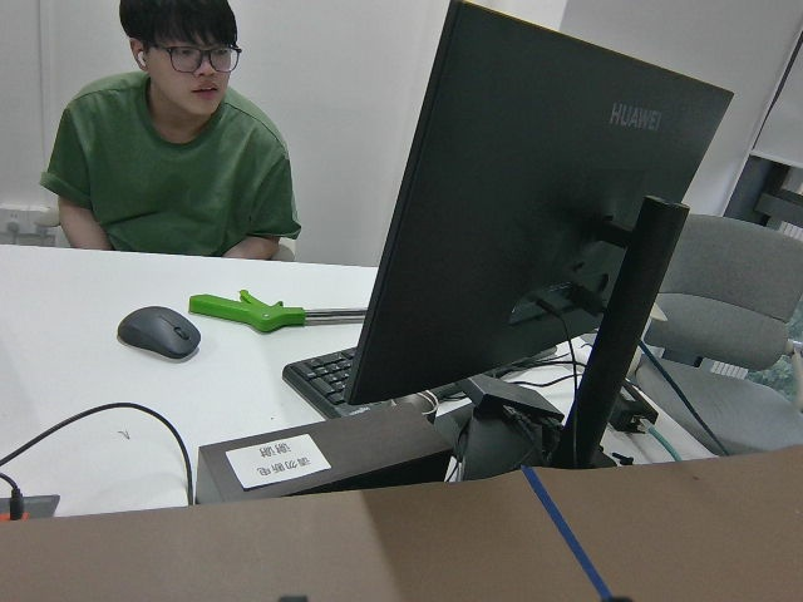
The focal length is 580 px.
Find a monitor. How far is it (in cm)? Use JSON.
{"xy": [547, 132], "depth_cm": 46.6}
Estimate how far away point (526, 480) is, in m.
0.49
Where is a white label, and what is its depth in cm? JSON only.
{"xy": [277, 460], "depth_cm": 50.7}
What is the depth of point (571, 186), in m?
0.52
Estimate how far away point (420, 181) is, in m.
0.40
